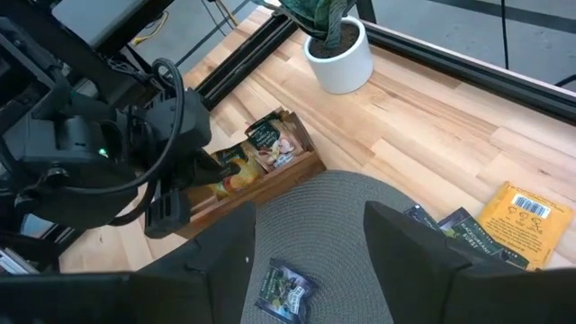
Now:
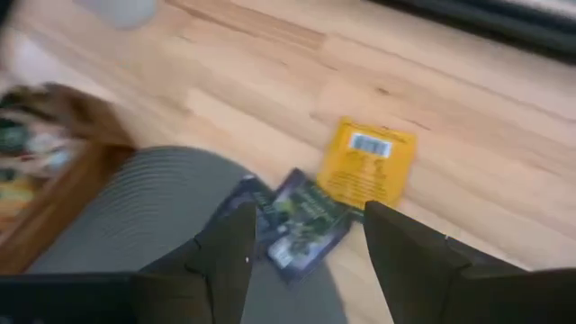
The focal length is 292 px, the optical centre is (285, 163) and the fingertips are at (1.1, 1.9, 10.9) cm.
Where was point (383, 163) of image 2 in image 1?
[540, 221]
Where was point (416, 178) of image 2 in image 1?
[569, 240]
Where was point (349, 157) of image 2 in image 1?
[510, 211]
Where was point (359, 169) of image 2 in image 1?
[517, 221]
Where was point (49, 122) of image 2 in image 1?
[289, 134]
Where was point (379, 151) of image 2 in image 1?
[537, 212]
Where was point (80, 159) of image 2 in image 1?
[297, 163]
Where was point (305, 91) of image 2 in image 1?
[474, 159]
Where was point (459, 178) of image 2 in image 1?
out of view
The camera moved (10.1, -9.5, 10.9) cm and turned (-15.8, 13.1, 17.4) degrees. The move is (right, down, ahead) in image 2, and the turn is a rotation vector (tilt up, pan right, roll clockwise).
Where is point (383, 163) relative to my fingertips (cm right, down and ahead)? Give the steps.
Same point in image 1: (540, 221)
Lens distortion: small
With the camera's turn undone = (540, 221) rotated by (15.8, -13.1, -17.4) degrees = (437, 79)
Disparity in y = 79 − 163 = -84 px
Pixels from centre = 79 − 163 = -84 px
Depth = (focal length × move down − pixels from centre × move ahead) ÷ disparity = (292 × (-9.5) − (-84) × 10.9) ÷ (-84) = (-2774 − (-915.6)) ÷ (-84) = -1858.4 ÷ (-84) = 22.1 cm
Right of the camera = (x − centre x) × depth ÷ focal length = (383 − 285) × 22.1 ÷ 292 = 7.4 cm
Down from the camera = (y − centre y) × depth ÷ focal length = (163 − 163) × 22.1 ÷ 292 = 0.0 cm
From the fingertips = (right, down, depth) − fingertips = (7.4, 0.0, 22.1) − (1.1, 1.9, 10.9) = (6.3, -1.9, 11.2) cm
Between the fingers? no
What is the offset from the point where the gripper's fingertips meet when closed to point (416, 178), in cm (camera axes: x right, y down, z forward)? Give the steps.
Same point in image 1: (569, 240)
Lens distortion: small
With the camera's turn undone = (569, 240) rotated by (15.8, -13.1, -17.4) degrees = (459, 88)
Disparity in y = 88 − 178 = -90 px
Pixels from centre = 88 − 163 = -75 px
Depth = (focal length × move down − pixels from centre × move ahead) ÷ disparity = (292 × (-9.5) − (-75) × 10.9) ÷ (-90) = (-2774 − (-817.5)) ÷ (-90) = -1956.5 ÷ (-90) = 21.7 cm
Right of the camera = (x − centre x) × depth ÷ focal length = (416 − 285) × 21.7 ÷ 292 = 9.7 cm
Down from the camera = (y − centre y) × depth ÷ focal length = (178 − 163) × 21.7 ÷ 292 = 1.1 cm
From the fingertips = (right, down, depth) − fingertips = (9.7, 1.1, 21.7) − (1.1, 1.9, 10.9) = (8.6, -0.8, 10.8) cm
Between the fingers? no
